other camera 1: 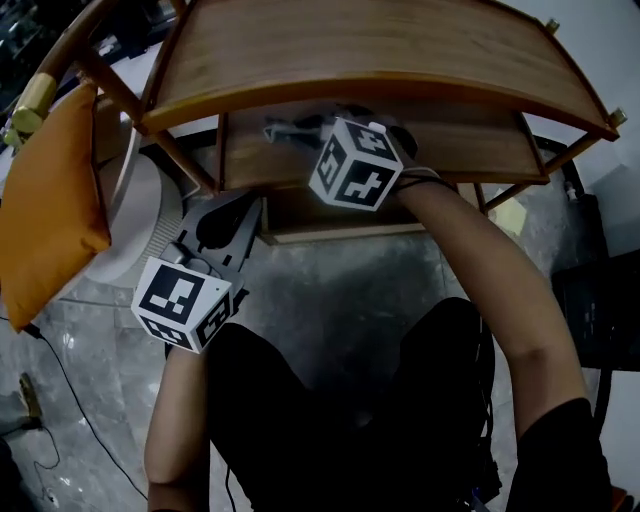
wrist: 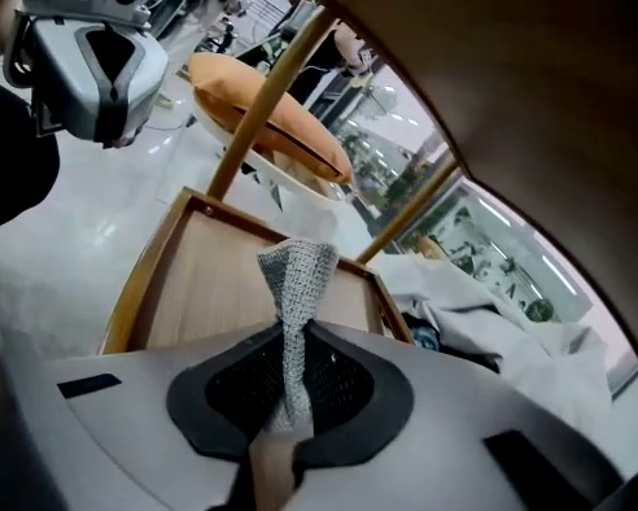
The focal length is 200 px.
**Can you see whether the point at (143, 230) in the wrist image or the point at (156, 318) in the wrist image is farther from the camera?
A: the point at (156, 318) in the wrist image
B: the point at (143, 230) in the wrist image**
B

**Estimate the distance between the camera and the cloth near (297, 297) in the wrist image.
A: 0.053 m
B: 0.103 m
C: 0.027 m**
B

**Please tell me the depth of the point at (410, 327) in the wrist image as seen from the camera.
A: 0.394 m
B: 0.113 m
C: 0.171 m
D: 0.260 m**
A

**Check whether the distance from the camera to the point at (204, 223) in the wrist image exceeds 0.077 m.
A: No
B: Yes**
B

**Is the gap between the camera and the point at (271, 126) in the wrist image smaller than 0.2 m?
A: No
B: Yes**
A

